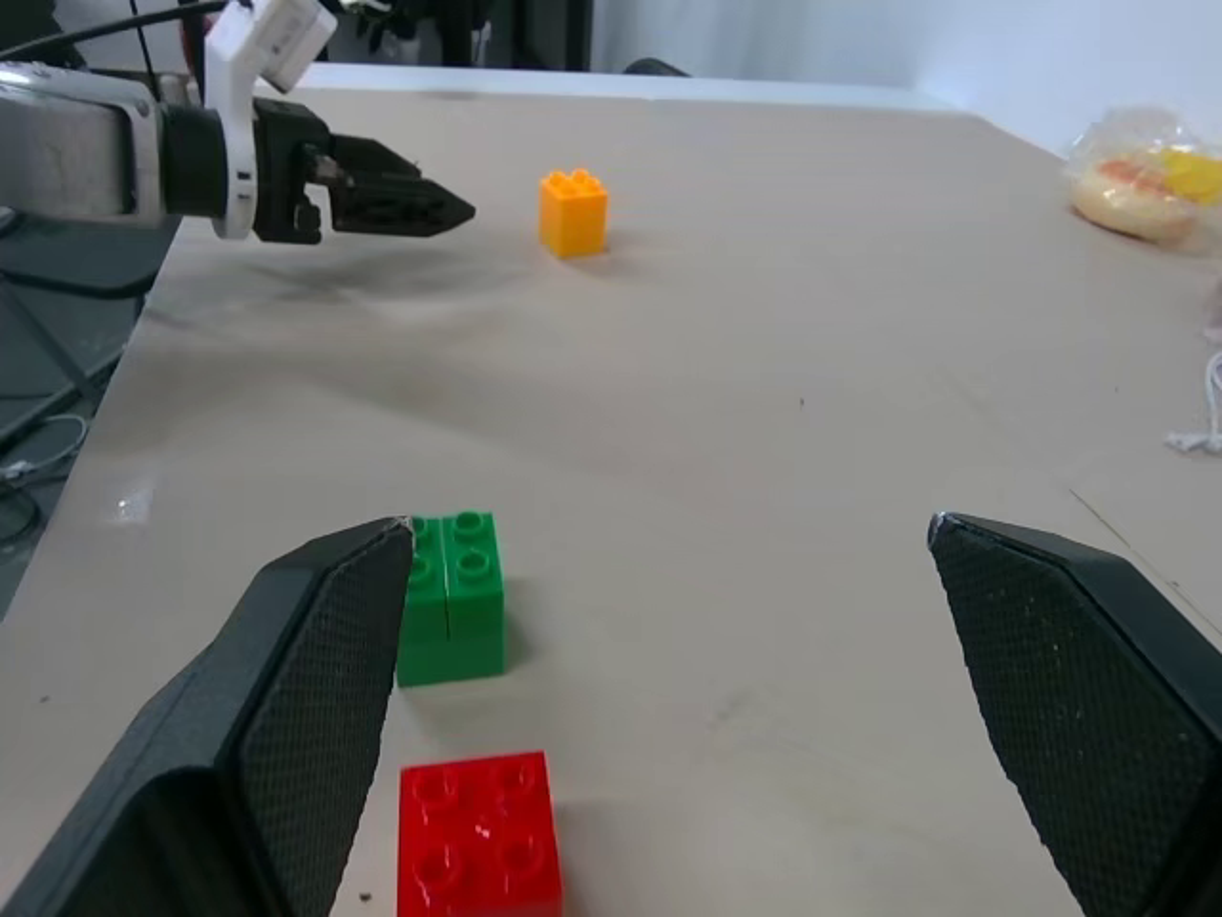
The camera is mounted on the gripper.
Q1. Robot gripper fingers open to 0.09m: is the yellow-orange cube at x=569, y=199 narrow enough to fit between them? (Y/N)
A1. Y

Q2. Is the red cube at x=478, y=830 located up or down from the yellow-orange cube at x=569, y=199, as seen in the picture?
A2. down

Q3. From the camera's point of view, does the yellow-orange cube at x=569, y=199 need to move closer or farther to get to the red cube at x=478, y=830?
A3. closer

